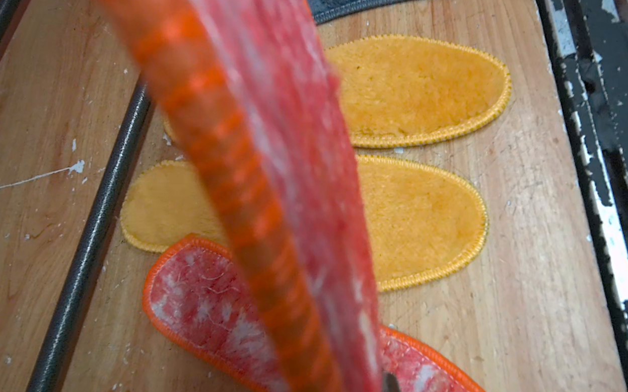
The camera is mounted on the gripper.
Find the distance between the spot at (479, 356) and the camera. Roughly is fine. About 0.16 m.
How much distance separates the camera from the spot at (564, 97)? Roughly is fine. Somewhere near 0.19 m.
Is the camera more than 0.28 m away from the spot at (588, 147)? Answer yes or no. No
